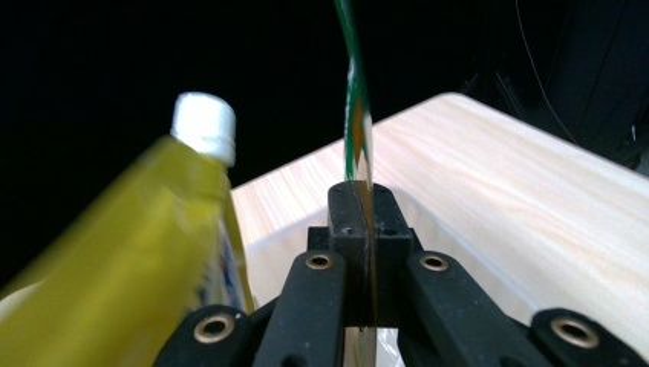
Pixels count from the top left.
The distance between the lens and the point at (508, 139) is 372 millimetres.
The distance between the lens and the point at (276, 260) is 218 millimetres.
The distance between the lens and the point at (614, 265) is 245 millimetres.
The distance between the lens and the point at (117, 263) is 70 millimetres.
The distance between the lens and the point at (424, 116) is 440 millimetres.
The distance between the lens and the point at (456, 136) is 395 millimetres.
